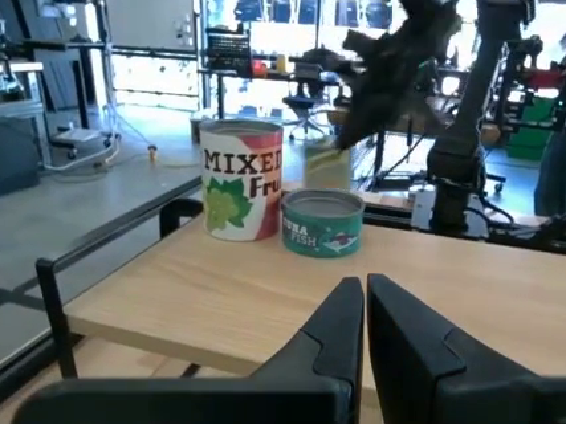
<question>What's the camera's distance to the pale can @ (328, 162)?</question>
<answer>47.8cm.</answer>
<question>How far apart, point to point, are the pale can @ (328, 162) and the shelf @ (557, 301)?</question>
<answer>26.9cm.</answer>
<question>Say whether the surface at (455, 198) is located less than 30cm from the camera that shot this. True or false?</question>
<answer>False.</answer>
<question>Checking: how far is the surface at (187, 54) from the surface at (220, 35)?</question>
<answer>57.7cm.</answer>
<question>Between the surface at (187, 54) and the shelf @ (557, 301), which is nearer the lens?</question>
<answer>The shelf @ (557, 301).</answer>
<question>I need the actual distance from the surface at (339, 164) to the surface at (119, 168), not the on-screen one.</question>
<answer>345.4cm.</answer>
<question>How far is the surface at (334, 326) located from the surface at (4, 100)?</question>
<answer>405.2cm.</answer>
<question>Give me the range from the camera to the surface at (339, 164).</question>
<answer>47.8cm.</answer>
